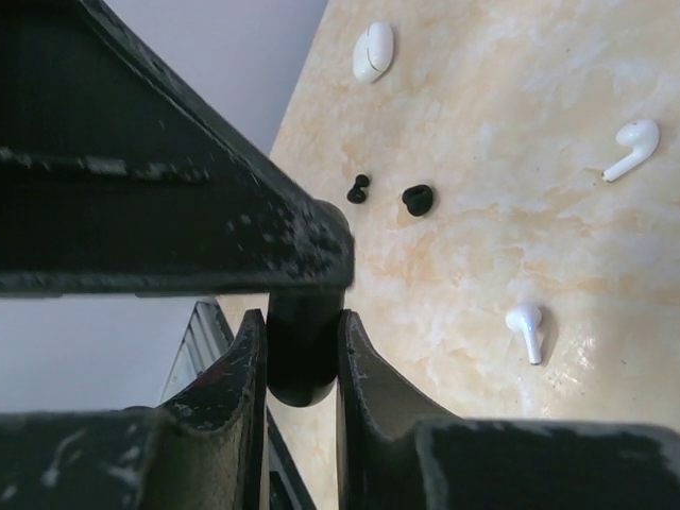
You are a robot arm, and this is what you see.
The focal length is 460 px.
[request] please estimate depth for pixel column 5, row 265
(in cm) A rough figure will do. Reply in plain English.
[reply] The range from the camera to pixel column 5, row 265 is 8 centimetres.
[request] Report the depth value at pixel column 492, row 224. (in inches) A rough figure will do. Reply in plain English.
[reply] In camera coordinates, pixel column 492, row 224 has a depth of 11 inches.
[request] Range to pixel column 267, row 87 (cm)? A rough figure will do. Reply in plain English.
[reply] The range from the camera to pixel column 267, row 87 is 66 centimetres.
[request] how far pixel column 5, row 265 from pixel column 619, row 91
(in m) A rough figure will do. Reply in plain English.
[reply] From pixel column 5, row 265 to pixel column 619, row 91 it is 0.28 metres.
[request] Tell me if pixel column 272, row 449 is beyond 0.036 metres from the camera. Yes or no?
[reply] Yes.
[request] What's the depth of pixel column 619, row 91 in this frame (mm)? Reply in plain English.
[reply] The camera is separated from pixel column 619, row 91 by 243 millimetres.
